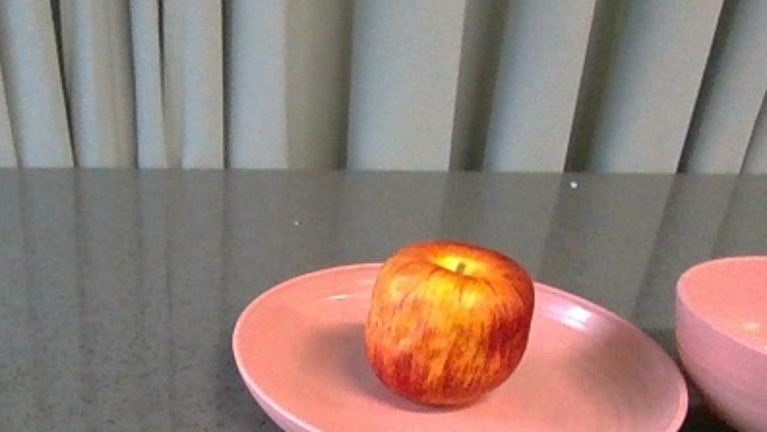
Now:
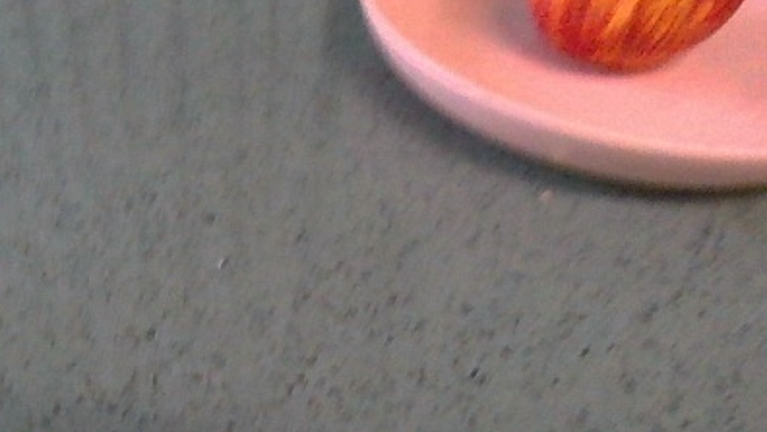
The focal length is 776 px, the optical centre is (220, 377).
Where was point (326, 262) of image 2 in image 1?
out of view
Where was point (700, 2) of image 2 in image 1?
[490, 360]
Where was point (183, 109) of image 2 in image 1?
out of view
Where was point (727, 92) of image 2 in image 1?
[530, 419]
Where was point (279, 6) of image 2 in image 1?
[172, 366]
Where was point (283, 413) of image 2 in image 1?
out of view
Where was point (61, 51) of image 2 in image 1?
out of view
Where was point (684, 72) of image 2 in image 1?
[496, 405]
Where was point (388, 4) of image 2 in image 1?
[258, 366]
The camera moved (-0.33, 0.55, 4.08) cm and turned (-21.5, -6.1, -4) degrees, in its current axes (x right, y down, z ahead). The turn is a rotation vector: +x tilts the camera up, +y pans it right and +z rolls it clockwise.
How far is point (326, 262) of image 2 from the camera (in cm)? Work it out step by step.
In image 1: out of view, so can't triangulate
Depth by eye: about 22.0 cm
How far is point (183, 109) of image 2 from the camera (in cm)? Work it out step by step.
In image 1: out of view, so can't triangulate
Depth by eye: about 27.4 cm
